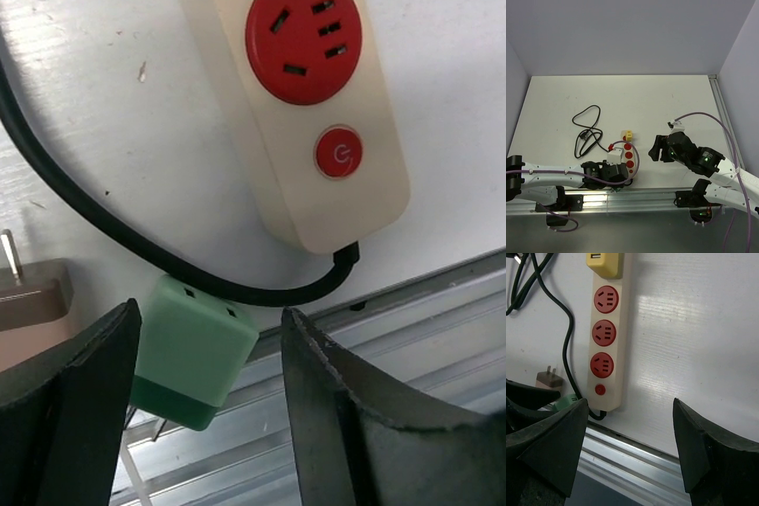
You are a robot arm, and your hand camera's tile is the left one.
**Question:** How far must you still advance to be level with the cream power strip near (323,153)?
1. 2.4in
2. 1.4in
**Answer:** 2

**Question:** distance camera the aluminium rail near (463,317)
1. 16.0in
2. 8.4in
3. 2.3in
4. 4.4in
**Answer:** 2

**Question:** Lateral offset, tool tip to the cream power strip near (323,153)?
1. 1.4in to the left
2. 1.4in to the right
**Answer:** 2

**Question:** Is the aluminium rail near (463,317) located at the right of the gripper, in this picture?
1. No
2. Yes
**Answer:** 2

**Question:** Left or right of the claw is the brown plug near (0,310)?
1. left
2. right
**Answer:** 1

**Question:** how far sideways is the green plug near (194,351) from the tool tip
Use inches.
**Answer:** 0.2in to the left

